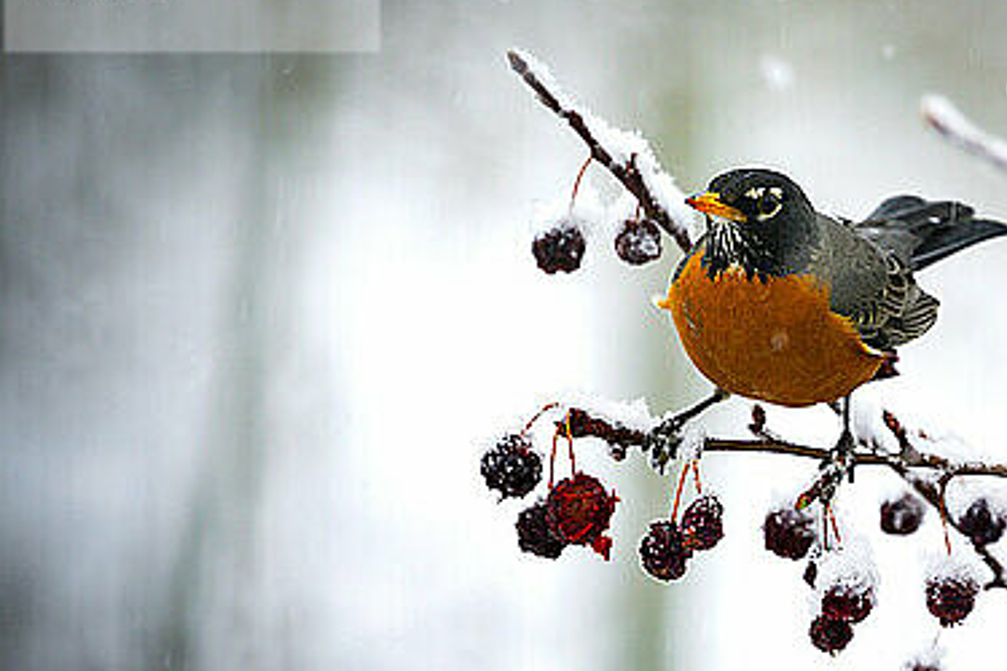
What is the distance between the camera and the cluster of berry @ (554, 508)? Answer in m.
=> About 0.792 m.
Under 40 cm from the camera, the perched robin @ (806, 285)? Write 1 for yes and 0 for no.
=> 0
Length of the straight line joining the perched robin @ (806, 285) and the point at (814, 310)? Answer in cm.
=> About 1.1 cm.
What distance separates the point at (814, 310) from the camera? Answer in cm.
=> About 85.1 cm.
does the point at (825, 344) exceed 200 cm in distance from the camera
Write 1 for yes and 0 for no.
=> 0
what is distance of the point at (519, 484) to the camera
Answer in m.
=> About 0.793 m.
